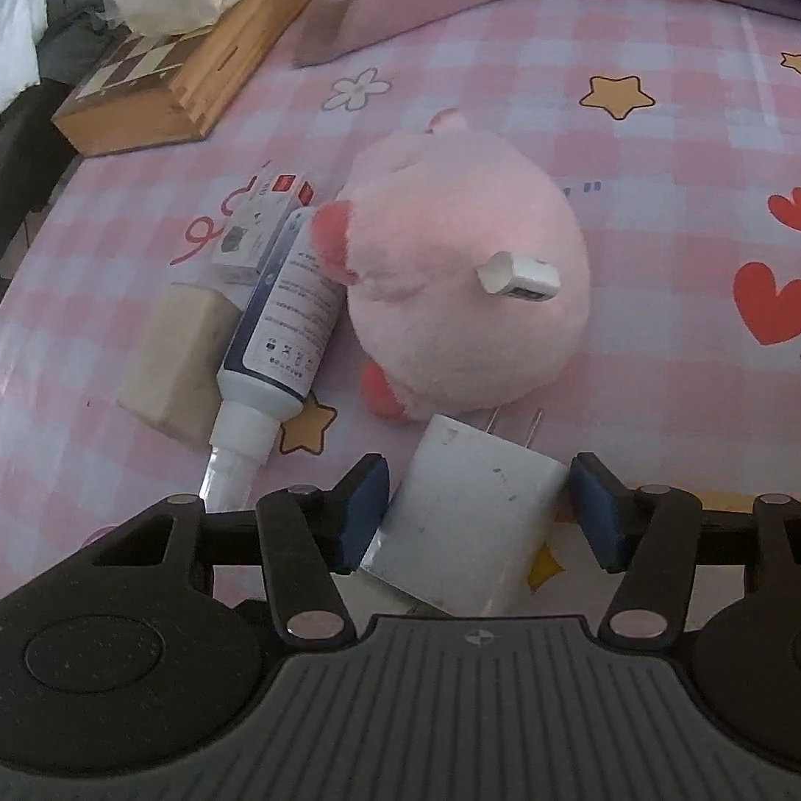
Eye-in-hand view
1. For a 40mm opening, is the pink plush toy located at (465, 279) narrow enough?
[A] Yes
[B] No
B
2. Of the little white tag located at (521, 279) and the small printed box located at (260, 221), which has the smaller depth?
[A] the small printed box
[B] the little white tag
B
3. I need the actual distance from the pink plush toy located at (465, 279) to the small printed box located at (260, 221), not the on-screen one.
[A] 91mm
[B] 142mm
B
